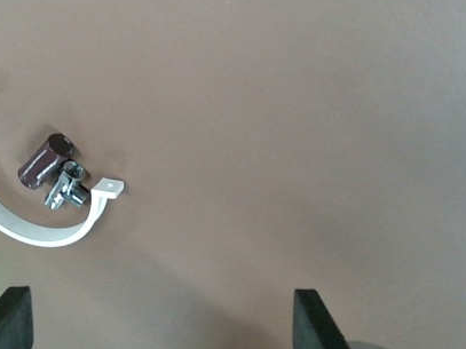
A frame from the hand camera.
[request] Along the gripper's pointing direction, would the white curved clip @ <32, 221> lie beyond a 53 centimetres advance? Answer in JSON.
[reply] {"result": false}
[request] In this wrist-cam shot, is the white curved clip @ <32, 221> on the left or the right side of the fingers? Answer in JSON.
[reply] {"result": "left"}
